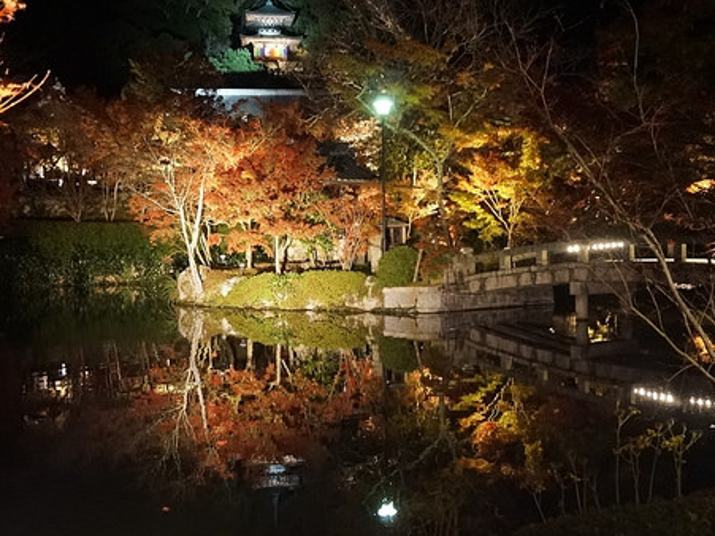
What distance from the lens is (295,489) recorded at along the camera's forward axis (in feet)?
29.4

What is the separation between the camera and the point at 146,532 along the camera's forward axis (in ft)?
25.1

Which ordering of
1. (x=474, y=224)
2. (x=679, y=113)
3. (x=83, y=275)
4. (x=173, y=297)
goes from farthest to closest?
1. (x=83, y=275)
2. (x=173, y=297)
3. (x=474, y=224)
4. (x=679, y=113)

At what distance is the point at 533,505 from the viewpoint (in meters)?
8.01

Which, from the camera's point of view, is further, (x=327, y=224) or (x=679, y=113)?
(x=327, y=224)

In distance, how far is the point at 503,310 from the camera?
76.5ft

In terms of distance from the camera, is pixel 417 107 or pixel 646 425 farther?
pixel 417 107

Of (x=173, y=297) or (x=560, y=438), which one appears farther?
(x=173, y=297)

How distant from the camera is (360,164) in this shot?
102ft

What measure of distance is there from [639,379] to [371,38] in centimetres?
1218

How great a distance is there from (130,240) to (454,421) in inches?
1111

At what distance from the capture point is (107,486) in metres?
9.12

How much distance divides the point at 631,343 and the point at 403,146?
10385mm

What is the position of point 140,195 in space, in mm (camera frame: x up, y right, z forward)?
(2541, -7643, 28784)

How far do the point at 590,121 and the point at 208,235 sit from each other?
655 inches

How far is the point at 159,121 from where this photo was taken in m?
25.6

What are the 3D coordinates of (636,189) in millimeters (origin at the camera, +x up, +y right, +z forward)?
(1235, 4387, 12822)

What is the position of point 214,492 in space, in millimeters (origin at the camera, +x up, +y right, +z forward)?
(-2414, -1536, 8848)

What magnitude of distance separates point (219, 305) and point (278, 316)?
3414 mm

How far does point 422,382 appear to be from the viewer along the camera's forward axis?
47.4 ft

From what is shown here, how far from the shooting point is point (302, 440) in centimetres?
1103

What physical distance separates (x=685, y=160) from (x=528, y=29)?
929cm

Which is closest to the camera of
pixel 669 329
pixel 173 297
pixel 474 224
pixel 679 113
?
pixel 679 113
